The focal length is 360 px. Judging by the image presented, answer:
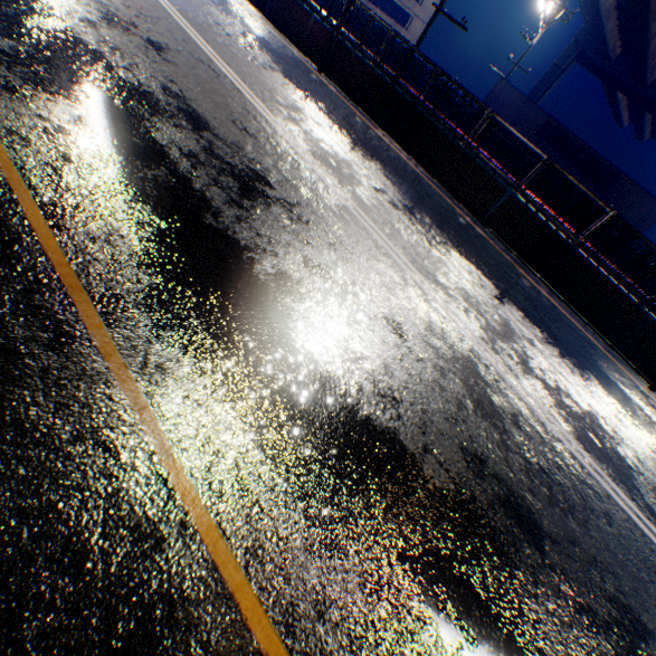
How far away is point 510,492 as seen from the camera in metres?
4.70

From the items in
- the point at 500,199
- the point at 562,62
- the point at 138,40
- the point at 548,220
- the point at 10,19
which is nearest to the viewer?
the point at 10,19

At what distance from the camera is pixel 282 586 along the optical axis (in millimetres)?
2697

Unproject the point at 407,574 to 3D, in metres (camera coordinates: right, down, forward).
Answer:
(0.72, 2.25, 3.27)

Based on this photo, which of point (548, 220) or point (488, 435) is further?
point (548, 220)

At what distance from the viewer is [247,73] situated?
396 inches

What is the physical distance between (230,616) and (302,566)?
63 centimetres

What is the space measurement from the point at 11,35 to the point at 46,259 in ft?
15.7

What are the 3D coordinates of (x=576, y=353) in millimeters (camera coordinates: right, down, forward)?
(6408, 664, 9387)

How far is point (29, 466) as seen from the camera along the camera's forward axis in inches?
93.0

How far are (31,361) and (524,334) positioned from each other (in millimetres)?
8888

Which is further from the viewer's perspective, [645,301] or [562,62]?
[562,62]

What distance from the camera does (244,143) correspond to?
7.12 meters

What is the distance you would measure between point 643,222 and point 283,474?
129 feet

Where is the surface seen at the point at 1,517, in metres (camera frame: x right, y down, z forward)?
(-2.00, 1.16, 2.14)

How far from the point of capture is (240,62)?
34.1ft

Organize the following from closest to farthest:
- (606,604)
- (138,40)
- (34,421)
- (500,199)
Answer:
(34,421)
(606,604)
(138,40)
(500,199)

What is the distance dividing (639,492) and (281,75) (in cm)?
1426

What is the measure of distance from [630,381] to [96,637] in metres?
12.9

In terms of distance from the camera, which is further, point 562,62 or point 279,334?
point 562,62

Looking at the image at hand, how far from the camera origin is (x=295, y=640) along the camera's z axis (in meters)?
2.53

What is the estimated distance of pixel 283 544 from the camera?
9.45 feet

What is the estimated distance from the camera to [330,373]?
4.36 metres
